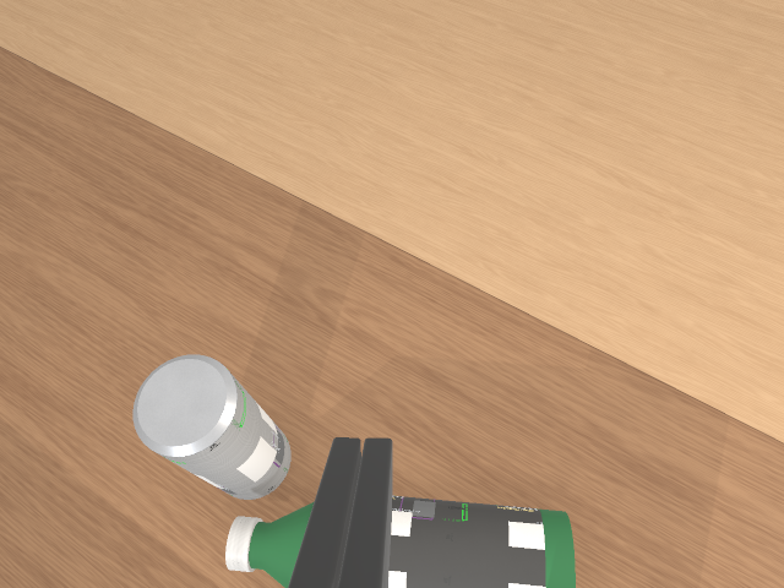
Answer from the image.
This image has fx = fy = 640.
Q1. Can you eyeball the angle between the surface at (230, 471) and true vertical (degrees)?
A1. 0°

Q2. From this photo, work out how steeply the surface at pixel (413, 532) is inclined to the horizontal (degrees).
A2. 20°

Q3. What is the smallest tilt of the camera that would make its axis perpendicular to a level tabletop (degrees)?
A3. 27°

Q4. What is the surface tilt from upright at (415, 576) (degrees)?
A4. 73°

